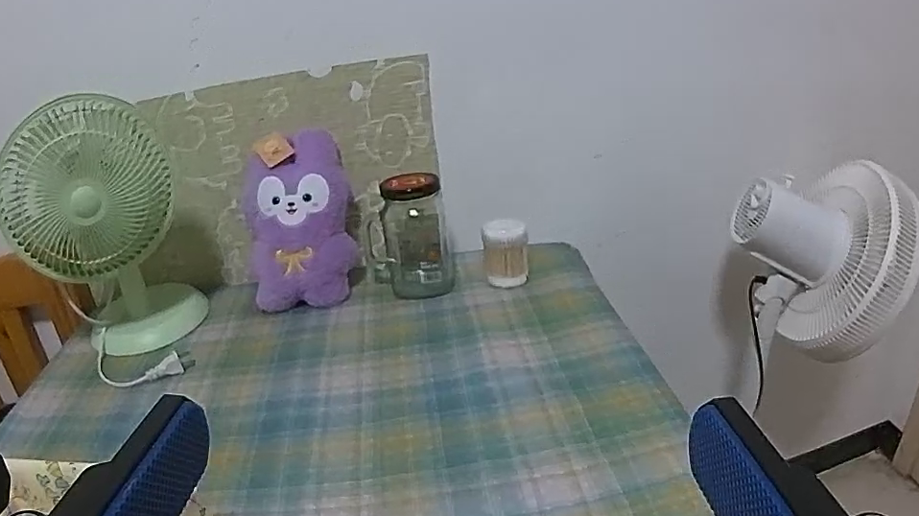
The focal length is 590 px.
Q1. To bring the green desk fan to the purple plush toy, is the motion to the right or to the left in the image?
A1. right

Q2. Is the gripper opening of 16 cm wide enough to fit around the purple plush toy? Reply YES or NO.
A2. YES

